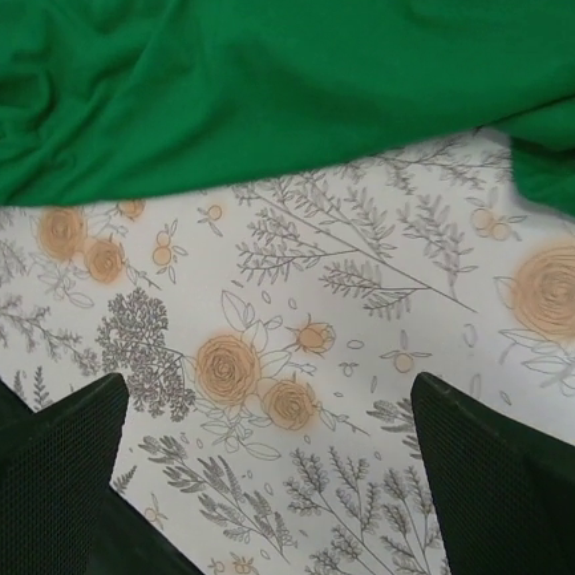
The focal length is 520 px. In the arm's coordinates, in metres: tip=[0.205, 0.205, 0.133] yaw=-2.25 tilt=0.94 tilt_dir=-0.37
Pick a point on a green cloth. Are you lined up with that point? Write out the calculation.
Green cloth: at (67, 98)
Going straight down, the gripper lands at: (363, 357)
Gap right in the picture ≈ -0.183 m
Gap up in the picture ≈ 0.155 m
Picture right, in the arm's axes = (cos(yaw), sin(yaw)) = (cos(-2.25), sin(-2.25)) = (-0.628, -0.778)
Picture up, in the arm's axes = (-sin(yaw), cos(yaw)) = (0.778, -0.628)
Move = gap right × picture right + gap up × picture up = -0.183 × (-0.628, -0.778) + 0.155 × (0.778, -0.628) = (0.236, 0.045) m
New position = tip + move = (0.205, 0.205) + (0.236, 0.045) = (0.441, 0.250) m
Length of the move = √(0.236² + 0.045²) = 0.240 m
Lined up (within 0.02 m)? 0.240 ≥ 0.02, so no
